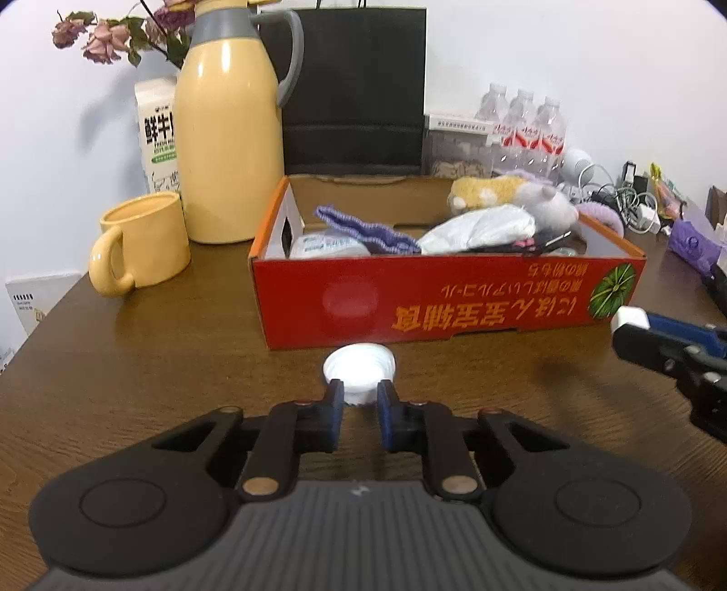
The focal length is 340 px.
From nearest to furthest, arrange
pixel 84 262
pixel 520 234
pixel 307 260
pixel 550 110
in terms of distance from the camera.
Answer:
1. pixel 307 260
2. pixel 520 234
3. pixel 550 110
4. pixel 84 262

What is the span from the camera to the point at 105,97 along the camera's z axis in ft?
1.492

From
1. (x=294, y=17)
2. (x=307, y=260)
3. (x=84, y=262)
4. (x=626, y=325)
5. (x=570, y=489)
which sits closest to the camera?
(x=570, y=489)

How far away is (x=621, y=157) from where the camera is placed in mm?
590

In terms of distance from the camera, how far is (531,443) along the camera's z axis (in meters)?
0.077

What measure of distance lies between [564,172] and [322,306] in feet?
2.102

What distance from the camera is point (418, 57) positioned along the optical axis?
0.399 meters

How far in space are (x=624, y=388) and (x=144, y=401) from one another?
343 millimetres

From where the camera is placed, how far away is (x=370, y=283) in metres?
0.205

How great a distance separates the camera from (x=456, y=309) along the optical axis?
226mm

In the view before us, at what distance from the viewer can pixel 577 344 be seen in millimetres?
237

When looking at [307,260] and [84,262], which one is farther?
[84,262]

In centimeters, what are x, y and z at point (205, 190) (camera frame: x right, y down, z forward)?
(-18.1, -13.0, 34.8)

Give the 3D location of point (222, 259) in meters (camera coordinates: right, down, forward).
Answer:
(-0.154, -0.049, 0.354)

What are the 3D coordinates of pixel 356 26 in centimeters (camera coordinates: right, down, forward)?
(-0.8, -41.2, 38.0)

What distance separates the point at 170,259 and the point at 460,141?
1.404 ft

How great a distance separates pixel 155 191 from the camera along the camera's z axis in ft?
1.378

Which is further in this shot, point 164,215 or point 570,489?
point 164,215

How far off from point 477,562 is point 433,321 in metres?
0.196

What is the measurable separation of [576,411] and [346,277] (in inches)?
6.87

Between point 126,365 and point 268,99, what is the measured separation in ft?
1.024

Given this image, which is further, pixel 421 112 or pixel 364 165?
pixel 364 165

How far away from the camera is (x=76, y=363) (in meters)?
0.205
